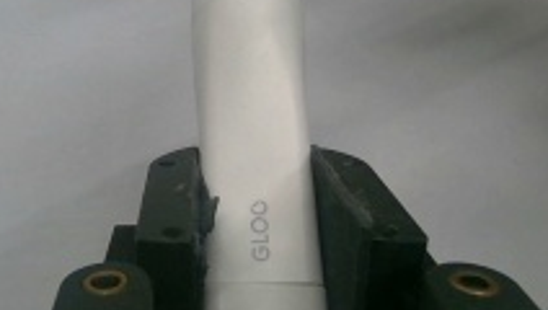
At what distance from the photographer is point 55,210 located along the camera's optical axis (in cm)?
13.7

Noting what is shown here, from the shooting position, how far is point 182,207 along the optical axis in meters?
0.076

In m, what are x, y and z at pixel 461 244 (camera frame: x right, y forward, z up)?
(0.051, 0.162, -0.025)

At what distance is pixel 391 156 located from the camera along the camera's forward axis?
0.177 meters

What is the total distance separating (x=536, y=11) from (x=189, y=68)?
0.151m

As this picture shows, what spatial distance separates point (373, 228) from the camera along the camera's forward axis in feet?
0.239

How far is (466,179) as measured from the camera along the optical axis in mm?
178

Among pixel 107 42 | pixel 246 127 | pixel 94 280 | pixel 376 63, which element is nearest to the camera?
pixel 94 280

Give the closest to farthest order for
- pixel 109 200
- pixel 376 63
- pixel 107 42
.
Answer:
1. pixel 109 200
2. pixel 107 42
3. pixel 376 63

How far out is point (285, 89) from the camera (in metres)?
0.093

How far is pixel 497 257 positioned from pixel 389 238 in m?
0.104

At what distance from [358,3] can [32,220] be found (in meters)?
0.148

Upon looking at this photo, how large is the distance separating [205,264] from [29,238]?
71 mm

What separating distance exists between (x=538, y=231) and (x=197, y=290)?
0.131 metres

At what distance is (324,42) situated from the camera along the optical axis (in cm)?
20.4

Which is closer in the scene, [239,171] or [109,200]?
[239,171]

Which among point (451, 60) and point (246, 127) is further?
point (451, 60)

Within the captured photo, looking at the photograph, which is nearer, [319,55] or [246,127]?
[246,127]

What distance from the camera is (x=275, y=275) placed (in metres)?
0.080

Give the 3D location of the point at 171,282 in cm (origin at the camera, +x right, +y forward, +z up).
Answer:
(-1.3, 7.0, -1.6)

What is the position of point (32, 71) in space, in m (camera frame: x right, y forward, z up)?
(-0.073, 0.164, 0.026)

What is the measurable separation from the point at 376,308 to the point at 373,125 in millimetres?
116

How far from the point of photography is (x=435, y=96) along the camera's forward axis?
19.9 cm
